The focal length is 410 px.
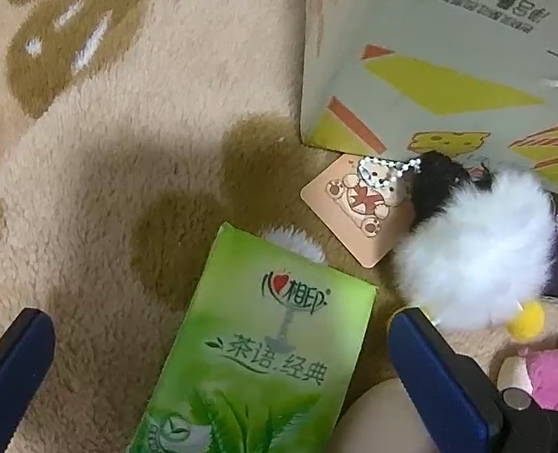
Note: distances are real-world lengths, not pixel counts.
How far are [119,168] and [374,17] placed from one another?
0.346 ft

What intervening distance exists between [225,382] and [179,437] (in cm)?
2.0

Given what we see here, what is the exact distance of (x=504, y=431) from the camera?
0.065m

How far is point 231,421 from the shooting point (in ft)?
0.330

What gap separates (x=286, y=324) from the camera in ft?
0.371

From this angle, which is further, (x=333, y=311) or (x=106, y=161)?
(x=106, y=161)

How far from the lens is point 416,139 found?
0.139m

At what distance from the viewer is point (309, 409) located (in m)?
0.108

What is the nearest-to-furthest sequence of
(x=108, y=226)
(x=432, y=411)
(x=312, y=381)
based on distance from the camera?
1. (x=432, y=411)
2. (x=312, y=381)
3. (x=108, y=226)

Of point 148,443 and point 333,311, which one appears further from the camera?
point 333,311

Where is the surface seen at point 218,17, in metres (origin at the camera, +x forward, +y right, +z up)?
(0.168, -0.025, 0.095)

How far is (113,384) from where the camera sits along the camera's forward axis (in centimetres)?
12.2

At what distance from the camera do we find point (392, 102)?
0.116 metres

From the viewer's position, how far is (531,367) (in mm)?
134

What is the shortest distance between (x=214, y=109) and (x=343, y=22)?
0.246ft

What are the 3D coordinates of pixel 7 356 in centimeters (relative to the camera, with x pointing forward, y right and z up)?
(7.4, -5.9, -3.1)

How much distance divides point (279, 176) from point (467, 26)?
9.2cm

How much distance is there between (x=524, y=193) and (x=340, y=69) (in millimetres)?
75

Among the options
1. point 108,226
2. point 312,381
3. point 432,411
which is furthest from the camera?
point 108,226

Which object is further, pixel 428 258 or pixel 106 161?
pixel 106 161

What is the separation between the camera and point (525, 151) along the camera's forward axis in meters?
0.135

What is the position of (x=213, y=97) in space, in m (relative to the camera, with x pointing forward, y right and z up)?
(0.158, -0.026, 0.052)

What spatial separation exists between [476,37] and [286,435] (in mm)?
111
